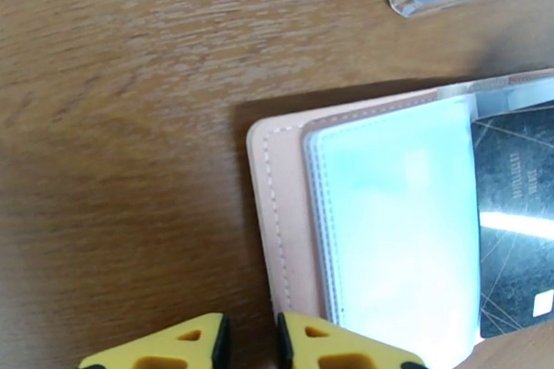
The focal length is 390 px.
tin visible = Nope.
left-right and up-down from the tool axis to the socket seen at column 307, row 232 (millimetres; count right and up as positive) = Not in frame.
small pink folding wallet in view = Yep.
